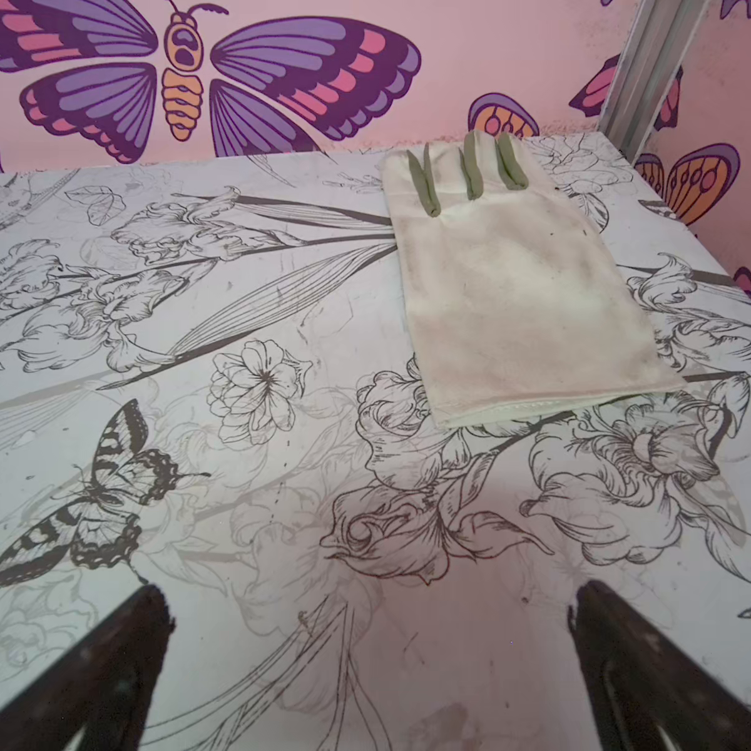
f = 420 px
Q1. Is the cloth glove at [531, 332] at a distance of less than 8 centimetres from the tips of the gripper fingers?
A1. no

